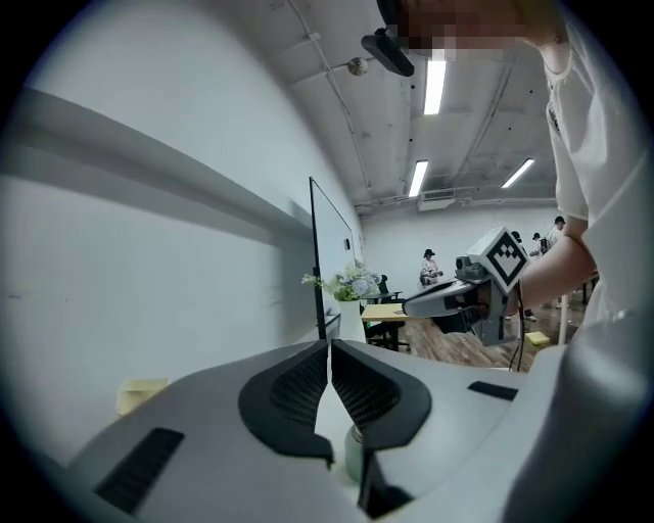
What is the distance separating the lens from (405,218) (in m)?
4.40

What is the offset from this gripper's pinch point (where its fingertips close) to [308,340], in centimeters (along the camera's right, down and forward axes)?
(-17.2, 58.9, 107.3)

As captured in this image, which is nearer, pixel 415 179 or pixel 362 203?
pixel 415 179

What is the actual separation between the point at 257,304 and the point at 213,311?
0.25m

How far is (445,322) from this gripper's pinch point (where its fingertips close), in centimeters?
24.1

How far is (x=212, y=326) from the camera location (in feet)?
1.69

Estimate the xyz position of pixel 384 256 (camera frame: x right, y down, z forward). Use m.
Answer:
(1.697, -0.172, 4.466)

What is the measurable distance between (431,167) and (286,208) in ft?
12.25

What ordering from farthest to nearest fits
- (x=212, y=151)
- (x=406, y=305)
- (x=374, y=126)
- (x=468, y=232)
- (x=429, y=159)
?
(x=468, y=232), (x=429, y=159), (x=374, y=126), (x=212, y=151), (x=406, y=305)

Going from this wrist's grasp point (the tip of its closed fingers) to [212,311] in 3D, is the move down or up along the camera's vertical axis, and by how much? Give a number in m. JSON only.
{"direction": "down", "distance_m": 0.145}

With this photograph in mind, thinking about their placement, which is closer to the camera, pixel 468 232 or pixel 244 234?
pixel 244 234

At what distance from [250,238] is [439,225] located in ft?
16.73

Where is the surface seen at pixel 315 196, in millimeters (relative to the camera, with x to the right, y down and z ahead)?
(-82, -425, 944)

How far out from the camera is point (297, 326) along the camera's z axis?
3.561 ft

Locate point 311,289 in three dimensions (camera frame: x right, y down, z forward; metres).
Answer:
(-0.150, 0.240, 1.352)

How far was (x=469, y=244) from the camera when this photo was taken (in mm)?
3649

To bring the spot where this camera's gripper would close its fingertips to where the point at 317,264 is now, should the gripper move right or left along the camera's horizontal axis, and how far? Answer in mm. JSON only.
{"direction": "left", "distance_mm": 67}

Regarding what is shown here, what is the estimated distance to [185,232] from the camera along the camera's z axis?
461 millimetres

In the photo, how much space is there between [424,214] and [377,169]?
2341mm

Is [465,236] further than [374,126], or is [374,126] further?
[465,236]

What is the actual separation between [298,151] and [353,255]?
1284 millimetres

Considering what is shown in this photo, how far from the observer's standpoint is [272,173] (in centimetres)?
79.9

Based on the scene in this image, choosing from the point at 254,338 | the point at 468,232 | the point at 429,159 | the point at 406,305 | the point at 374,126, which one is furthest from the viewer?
the point at 468,232

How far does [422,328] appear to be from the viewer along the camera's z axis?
125.50 inches

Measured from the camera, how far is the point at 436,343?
2.24m

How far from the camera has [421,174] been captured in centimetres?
251.5

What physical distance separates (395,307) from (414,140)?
2.93 metres
